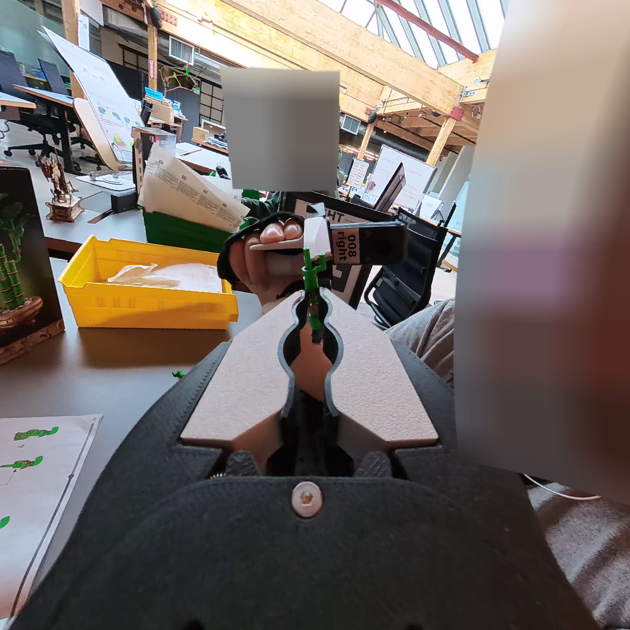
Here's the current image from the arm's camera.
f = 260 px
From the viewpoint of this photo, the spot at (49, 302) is 16.7 inches away.
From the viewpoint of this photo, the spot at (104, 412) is 14.7 inches away.
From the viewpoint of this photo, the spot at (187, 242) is 32.3 inches away.
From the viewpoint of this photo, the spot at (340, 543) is 1.8 inches away.
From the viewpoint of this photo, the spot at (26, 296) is 15.3 inches away.
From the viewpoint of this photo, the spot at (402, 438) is 2.5 inches away.
